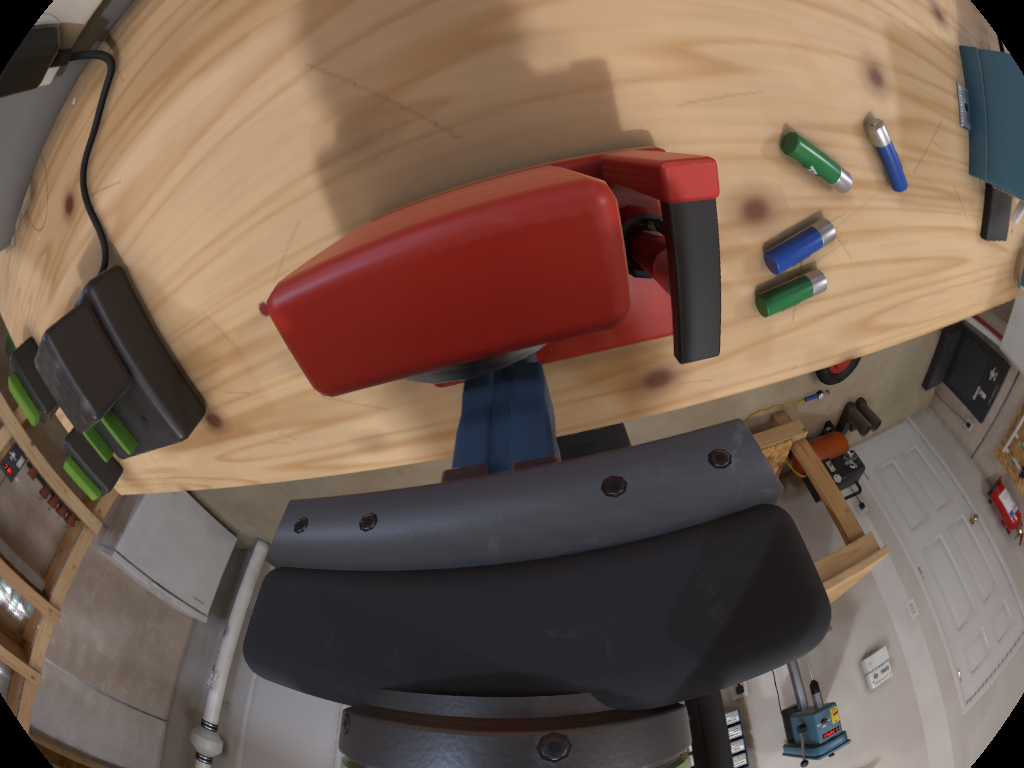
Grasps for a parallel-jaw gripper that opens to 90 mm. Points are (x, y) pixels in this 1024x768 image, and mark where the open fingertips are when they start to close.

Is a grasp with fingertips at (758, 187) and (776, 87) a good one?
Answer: No

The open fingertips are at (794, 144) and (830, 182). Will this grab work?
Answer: No

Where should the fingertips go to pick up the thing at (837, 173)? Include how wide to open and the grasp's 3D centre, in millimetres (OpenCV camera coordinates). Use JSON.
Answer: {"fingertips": [[805, 192], [820, 135]], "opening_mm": 36, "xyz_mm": [158, -115, 115]}

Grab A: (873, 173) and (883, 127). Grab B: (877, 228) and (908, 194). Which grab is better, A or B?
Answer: A

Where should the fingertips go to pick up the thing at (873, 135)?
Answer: [[864, 167], [896, 143]]

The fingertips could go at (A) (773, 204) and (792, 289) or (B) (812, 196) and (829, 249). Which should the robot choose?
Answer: B

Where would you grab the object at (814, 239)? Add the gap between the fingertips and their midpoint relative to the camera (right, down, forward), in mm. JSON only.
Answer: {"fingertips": [[736, 265], [843, 220]], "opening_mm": 87, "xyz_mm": [154, -78, 143]}

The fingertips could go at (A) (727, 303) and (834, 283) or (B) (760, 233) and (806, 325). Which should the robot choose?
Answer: A

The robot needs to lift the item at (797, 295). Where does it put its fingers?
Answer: [[742, 317], [827, 264]]

